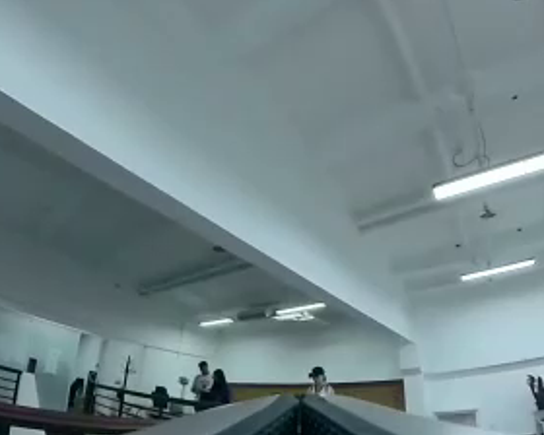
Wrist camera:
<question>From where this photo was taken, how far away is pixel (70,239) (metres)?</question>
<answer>~5.29 m.</answer>
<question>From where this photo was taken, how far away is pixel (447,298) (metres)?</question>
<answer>~5.10 m.</answer>
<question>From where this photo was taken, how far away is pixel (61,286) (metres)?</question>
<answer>~5.56 m.</answer>
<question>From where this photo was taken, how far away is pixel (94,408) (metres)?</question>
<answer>~5.44 m.</answer>
